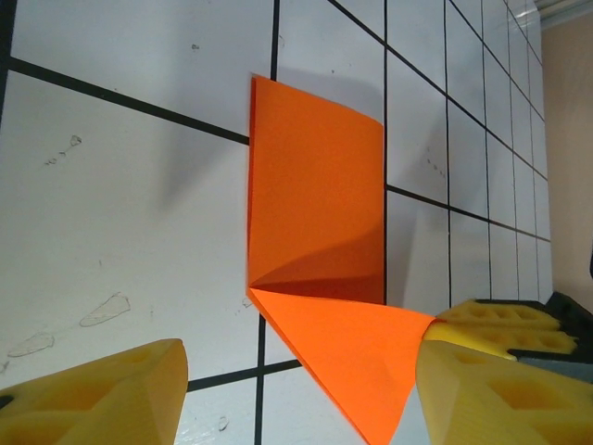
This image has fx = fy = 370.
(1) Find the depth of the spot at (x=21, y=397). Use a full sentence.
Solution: Looking through the camera, the spot at (x=21, y=397) is about 0.064 meters away.
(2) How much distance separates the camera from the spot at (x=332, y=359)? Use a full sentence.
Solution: The camera is separated from the spot at (x=332, y=359) by 0.184 meters.
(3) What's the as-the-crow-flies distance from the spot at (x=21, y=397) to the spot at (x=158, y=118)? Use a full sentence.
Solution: A straight line from the spot at (x=21, y=397) to the spot at (x=158, y=118) would be 0.098 meters long.
